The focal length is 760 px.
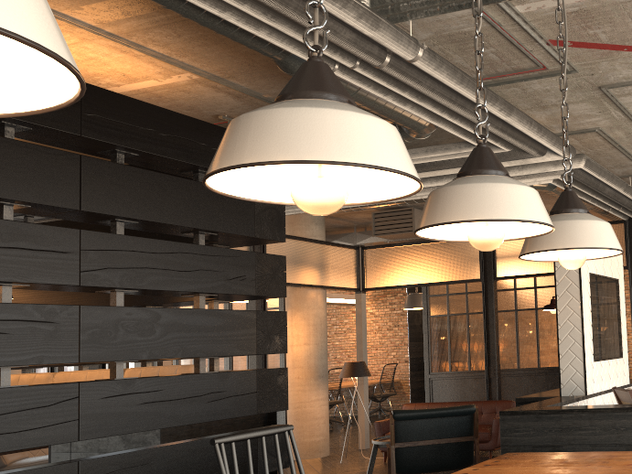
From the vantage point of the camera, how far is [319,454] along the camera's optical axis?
10108 mm

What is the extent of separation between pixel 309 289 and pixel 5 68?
9352 mm

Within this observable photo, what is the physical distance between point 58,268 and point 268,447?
1785mm

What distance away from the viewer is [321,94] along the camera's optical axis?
4.58 feet

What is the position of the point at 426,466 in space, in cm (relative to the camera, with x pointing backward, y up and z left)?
(-640, -191, -86)

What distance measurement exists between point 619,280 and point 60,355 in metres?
4.63

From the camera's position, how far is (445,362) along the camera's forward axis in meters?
11.2

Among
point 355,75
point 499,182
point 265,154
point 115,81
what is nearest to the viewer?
point 265,154

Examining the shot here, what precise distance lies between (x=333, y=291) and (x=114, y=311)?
1255cm

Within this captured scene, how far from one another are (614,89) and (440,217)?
400 centimetres

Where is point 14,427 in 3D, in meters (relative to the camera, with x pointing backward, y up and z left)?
(-4.19, -0.88, 1.29)

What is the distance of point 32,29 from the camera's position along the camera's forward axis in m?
0.86

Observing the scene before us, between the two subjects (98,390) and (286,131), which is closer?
(286,131)

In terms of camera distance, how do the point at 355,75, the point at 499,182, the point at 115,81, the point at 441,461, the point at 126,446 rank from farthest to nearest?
the point at 441,461, the point at 115,81, the point at 126,446, the point at 355,75, the point at 499,182

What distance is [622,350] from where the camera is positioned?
670cm

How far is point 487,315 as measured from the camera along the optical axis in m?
9.70

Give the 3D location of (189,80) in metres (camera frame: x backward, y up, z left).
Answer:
(-5.67, 1.01, 0.76)

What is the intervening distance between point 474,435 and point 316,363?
411cm

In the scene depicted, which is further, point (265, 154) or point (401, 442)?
point (401, 442)

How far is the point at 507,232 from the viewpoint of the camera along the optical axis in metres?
2.11

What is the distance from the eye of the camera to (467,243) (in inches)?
393

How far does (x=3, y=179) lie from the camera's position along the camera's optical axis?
169 inches

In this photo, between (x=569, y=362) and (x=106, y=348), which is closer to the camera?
(x=106, y=348)
